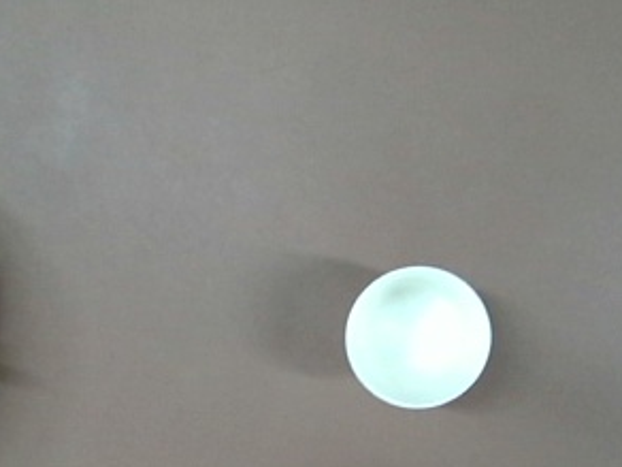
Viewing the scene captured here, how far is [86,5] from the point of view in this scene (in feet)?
1.792

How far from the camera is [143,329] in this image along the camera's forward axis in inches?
21.22

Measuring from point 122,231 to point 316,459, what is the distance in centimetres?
19.7

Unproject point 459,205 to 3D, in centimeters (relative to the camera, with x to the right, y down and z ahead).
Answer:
(9.2, -1.6, 53.4)

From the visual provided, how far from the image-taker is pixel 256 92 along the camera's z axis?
541 millimetres

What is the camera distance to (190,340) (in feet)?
1.764

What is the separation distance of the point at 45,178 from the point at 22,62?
7.6 centimetres

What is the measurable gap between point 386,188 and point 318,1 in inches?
4.88

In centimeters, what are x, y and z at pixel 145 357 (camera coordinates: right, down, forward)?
(-11.0, 8.2, 53.8)

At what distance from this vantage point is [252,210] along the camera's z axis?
21.21 inches

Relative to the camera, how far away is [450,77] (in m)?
0.536

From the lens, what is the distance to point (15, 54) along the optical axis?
0.547m

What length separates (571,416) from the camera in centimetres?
52.7

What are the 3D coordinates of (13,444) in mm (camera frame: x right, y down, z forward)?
(-204, 144, 540)

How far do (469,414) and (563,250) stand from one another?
0.118 meters

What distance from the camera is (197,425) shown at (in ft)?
1.758

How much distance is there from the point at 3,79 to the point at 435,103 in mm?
281

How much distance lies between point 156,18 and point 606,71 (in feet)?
0.920
